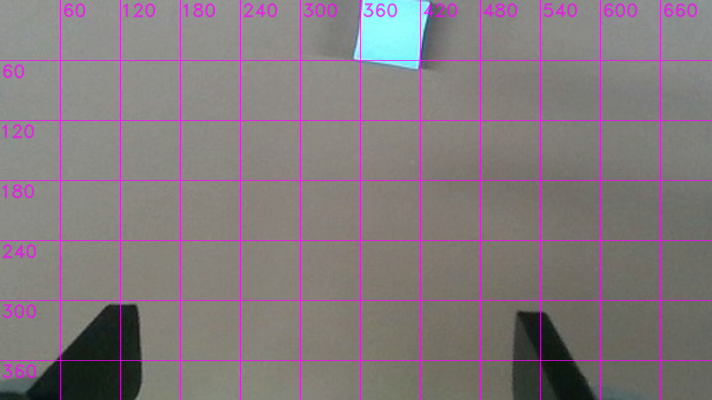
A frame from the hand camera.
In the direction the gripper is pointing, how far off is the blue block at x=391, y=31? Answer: around 0.421 m
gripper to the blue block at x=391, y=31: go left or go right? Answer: right
